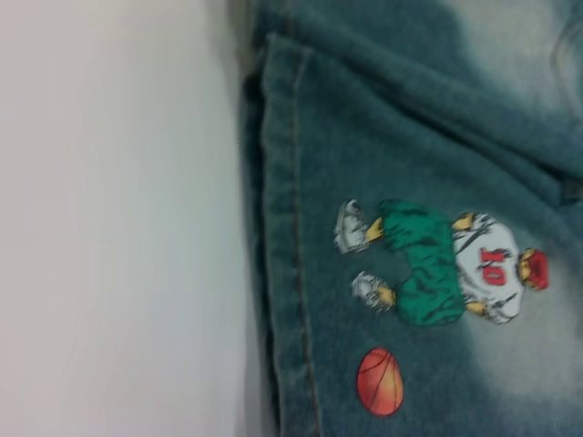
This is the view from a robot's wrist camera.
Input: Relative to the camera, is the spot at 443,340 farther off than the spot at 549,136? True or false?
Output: false
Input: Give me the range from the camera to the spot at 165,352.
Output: 0.179m
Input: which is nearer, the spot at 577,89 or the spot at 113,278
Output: the spot at 113,278
